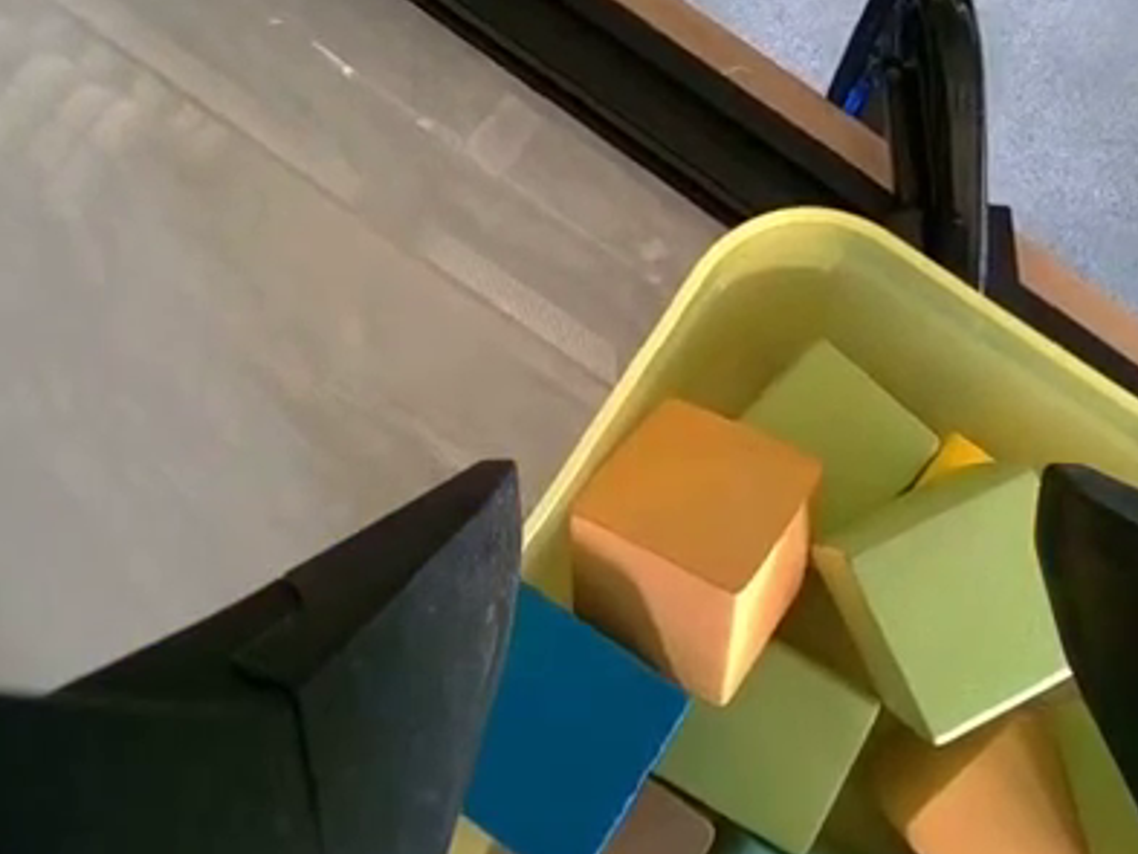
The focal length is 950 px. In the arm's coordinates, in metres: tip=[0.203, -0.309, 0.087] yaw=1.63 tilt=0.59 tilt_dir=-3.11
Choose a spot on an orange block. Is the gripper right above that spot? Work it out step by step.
Orange block: pixel (690, 542)
Going straight down, the gripper lands at: (749, 533)
Offset right in the image ≈ -0.008 m
Offset up in the image ≈ -0.001 m
Image right, in the arm's axes = (cos(yaw), sin(yaw)) = (cos(1.63), sin(1.63)) = (-0.059, 0.998)
Image up, in the arm's axes = (-sin(yaw), cos(yaw)) = (-0.998, -0.059)
Move = offset right * image right + offset up * image up = -0.008 * (-0.059, 0.998) + (-0.001) * (-0.998, -0.059) = (0.001, -0.008) m
Goal = tip + move = (0.203, -0.309) + (0.001, -0.008) = (0.204, -0.317) m
Distance to move = sqrt(0.001^2 + (-0.008)^2) = 0.008 m
Lined up (within 0.02 m)? 0.008 < 0.02, so yes
